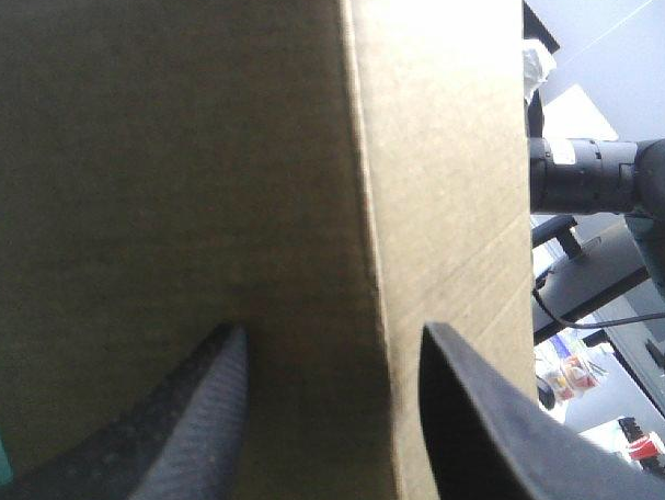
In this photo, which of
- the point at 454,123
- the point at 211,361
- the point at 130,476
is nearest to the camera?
the point at 130,476

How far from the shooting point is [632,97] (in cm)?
222.0

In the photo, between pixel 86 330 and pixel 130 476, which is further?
pixel 86 330

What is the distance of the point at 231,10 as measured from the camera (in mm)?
99

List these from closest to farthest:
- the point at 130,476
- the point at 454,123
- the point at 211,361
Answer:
the point at 130,476, the point at 211,361, the point at 454,123

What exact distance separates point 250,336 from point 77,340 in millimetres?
44

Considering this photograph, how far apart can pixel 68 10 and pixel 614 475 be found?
12.1cm

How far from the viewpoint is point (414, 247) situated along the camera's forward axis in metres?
0.127

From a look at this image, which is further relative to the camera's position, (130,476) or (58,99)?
(58,99)

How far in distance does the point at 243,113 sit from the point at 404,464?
0.272 feet

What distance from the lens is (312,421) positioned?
12.1 centimetres

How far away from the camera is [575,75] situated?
91.28 inches

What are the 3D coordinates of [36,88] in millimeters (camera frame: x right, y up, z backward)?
(-63, 34, -114)

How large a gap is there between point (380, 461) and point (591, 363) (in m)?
1.293

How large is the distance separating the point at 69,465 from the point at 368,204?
6.4cm

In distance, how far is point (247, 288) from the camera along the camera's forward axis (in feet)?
0.375

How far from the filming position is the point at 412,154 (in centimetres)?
12.4

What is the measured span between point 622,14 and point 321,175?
258.5 cm

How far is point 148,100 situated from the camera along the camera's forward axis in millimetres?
108

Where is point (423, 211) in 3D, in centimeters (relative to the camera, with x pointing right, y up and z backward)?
(2.2, 0.9, -13.1)

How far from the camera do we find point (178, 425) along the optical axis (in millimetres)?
78

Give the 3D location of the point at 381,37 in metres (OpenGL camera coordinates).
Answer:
(0.010, 0.043, -0.107)

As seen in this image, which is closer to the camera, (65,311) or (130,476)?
(130,476)
